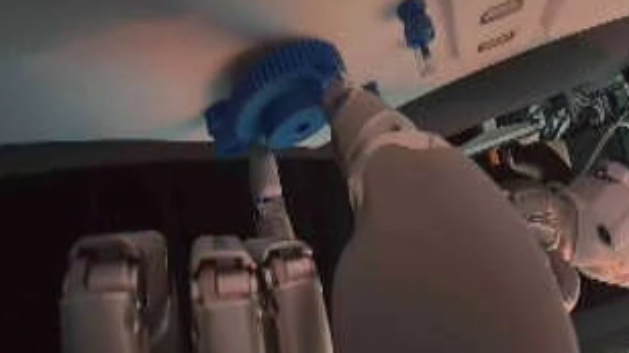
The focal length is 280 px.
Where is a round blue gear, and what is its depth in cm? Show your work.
Position in the image: (276, 103)
Endpoints: (219, 151), (338, 51)
Size in the image = sqrt((338 - 219)**2 + (151 - 51)**2) = 155 px
Real size ~ 7.1 cm
Depth = focal length * real size / size in the image = 280 * 7.1 / 155 = 12.8 cm
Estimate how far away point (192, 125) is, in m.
0.144
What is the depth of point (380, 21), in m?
0.113
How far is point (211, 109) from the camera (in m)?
0.131
